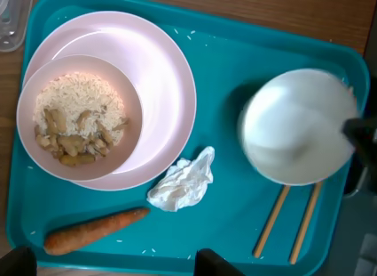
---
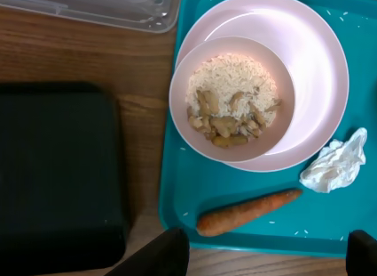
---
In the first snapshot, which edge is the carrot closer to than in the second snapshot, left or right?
Left
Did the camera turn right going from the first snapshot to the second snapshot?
No
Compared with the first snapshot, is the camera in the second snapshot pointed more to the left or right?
Left
